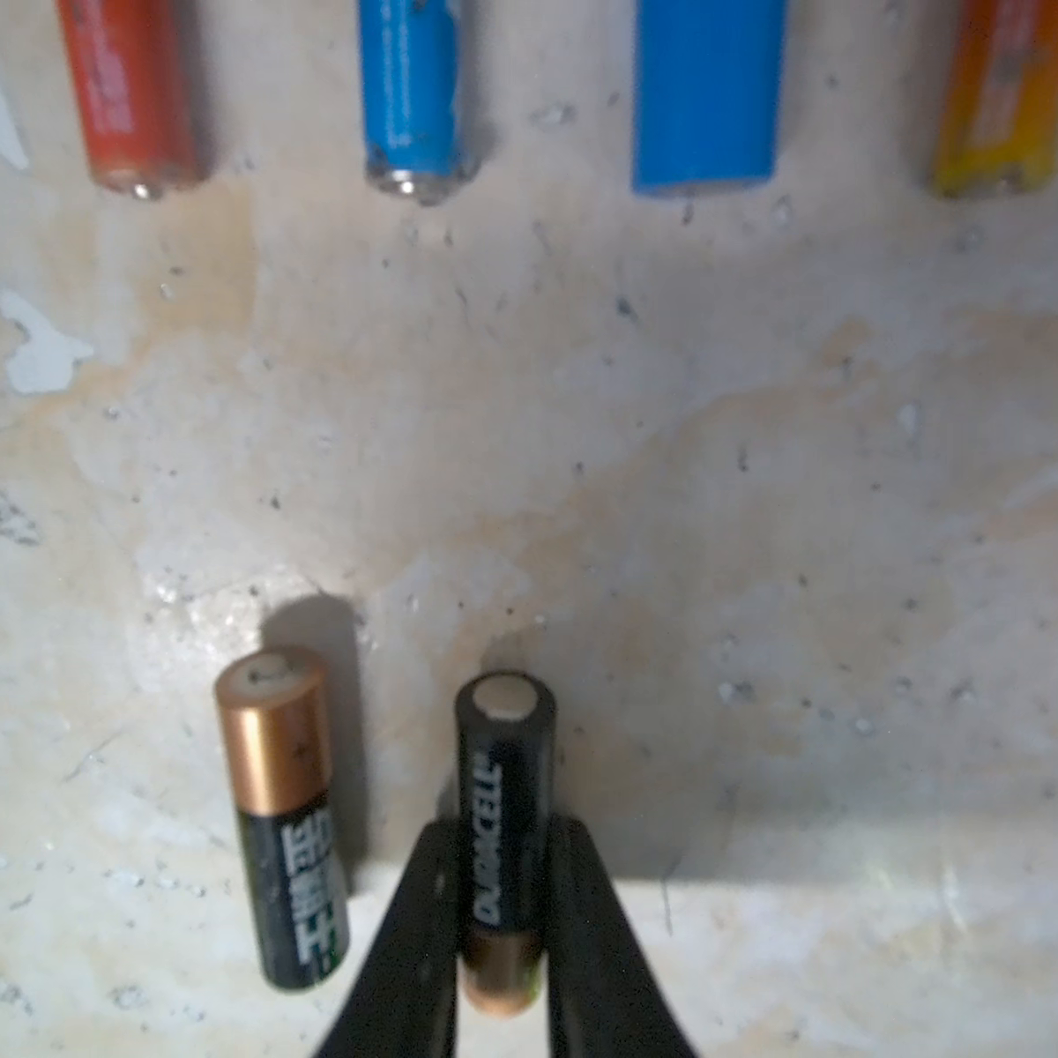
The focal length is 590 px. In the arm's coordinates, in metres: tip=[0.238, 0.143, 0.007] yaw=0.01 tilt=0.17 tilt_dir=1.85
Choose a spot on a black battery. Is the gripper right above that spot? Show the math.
Black battery: pixel (507, 761)
Where the gripper would land: (479, 858)
Error right in the image ≈ 0.004 m
Error up in the image ≈ 0.027 m
Image right, in the arm's axes = (cos(yaw), sin(yaw)) = (cos(0.01), sin(0.01)) = (1.000, 0.010)
Image up, in the arm's axes = (-sin(yaw), cos(yaw)) = (-0.010, 1.000)
Move = error right × image right + error up × image up = 0.004 × (1.000, 0.010) + 0.027 × (-0.010, 1.000) = (0.004, 0.027) m
New position = tip + move = (0.238, 0.143) + (0.004, 0.027) = (0.242, 0.170) m
Distance to move = √(0.004² + 0.027²) = 0.027 m
Lined up (within 0.02 m)? 0.027 ≥ 0.02, so no
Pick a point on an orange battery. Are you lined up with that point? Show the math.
Orange battery: pixel (1005, 91)
Where the gripper would land: (479, 858)
Error right in the image ≈ 0.050 m
Error up in the image ≈ 0.096 m
Image right, in the arm's axes = (cos(yaw), sin(yaw)) = (cos(0.01), sin(0.01)) = (1.000, 0.010)
Image up, in the arm's axes = (-sin(yaw), cos(yaw)) = (-0.010, 1.000)
Move = error right × image right + error up × image up = 0.050 × (1.000, 0.010) + 0.096 × (-0.010, 1.000) = (0.049, 0.097) m
New position = tip + move = (0.238, 0.143) + (0.049, 0.097) = (0.287, 0.240) m
Distance to move = √(0.049² + 0.097²) = 0.109 m
Lined up (within 0.02 m)? 0.109 ≥ 0.02, so no
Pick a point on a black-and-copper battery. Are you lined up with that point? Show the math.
Black-and-copper battery: pixel (286, 825)
Where the gripper would land: (479, 858)
Error right in the image ≈ -0.025 m
Error up in the image ≈ 0.016 m
Image right, in the arm's axes = (cos(yaw), sin(yaw)) = (cos(0.01), sin(0.01)) = (1.000, 0.010)
Image up, in the arm's axes = (-sin(yaw), cos(yaw)) = (-0.010, 1.000)
Move = error right × image right + error up × image up = -0.025 × (1.000, 0.010) + 0.016 × (-0.010, 1.000) = (-0.025, 0.016) m
New position = tip + move = (0.238, 0.143) + (-0.025, 0.016) = (0.213, 0.159) m
Distance to move = √((-0.025)² + 0.016²) = 0.030 m
Lined up (within 0.02 m)? 0.030 ≥ 0.02, so no
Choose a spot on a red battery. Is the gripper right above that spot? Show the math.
Red battery: pixel (137, 91)
Where the gripper would land: (479, 858)
Error right in the image ≈ -0.033 m
Error up in the image ≈ 0.096 m
Image right, in the arm's axes = (cos(yaw), sin(yaw)) = (cos(0.01), sin(0.01)) = (1.000, 0.010)
Image up, in the arm's axes = (-sin(yaw), cos(yaw)) = (-0.010, 1.000)
Move = error right × image right + error up × image up = -0.033 × (1.000, 0.010) + 0.096 × (-0.010, 1.000) = (-0.034, 0.096) m
New position = tip + move = (0.238, 0.143) + (-0.034, 0.096) = (0.204, 0.239) m
Distance to move = √((-0.034)² + 0.096²) = 0.102 m
Lined up (within 0.02 m)? 0.102 ≥ 0.02, so no
